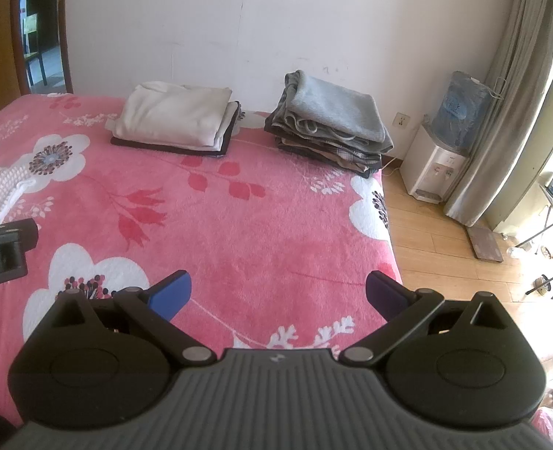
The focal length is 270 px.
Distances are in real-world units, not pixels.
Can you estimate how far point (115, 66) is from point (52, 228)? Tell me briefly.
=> Just about 143.1 cm.
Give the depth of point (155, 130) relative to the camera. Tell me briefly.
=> Estimated at 51.9 cm.
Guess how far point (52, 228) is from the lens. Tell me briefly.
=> About 38.5 cm from the camera.
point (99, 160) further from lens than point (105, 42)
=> no
